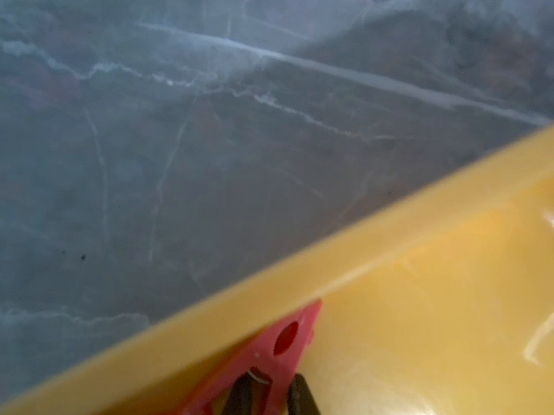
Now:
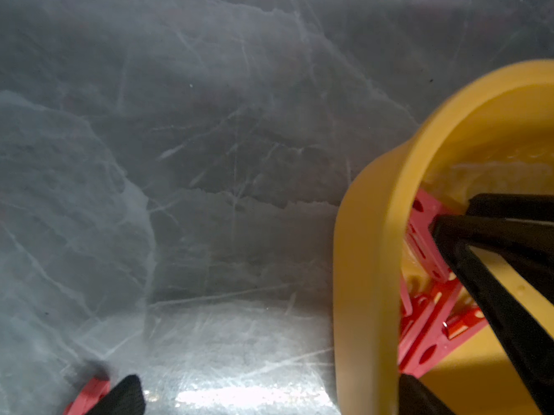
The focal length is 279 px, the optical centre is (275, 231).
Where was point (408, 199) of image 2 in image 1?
moved
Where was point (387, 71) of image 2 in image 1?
[1, 276]
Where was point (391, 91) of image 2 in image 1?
[18, 299]
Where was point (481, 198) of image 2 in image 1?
moved
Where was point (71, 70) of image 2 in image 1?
out of view
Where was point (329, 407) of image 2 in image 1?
out of view
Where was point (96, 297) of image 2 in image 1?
out of view
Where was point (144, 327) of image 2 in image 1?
out of view
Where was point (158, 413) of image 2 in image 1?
out of view
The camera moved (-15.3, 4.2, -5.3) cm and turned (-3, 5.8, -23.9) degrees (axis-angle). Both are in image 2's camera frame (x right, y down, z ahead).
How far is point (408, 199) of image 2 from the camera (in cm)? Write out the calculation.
In image 1: it moved, so can't triangulate
Depth by eye ≈ 7.4 cm
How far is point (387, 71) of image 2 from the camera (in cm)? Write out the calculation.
In image 1: (1, 276)
Lens distortion: small, but non-square pixels can throw off triangulation
Depth by eye ≈ 13.6 cm
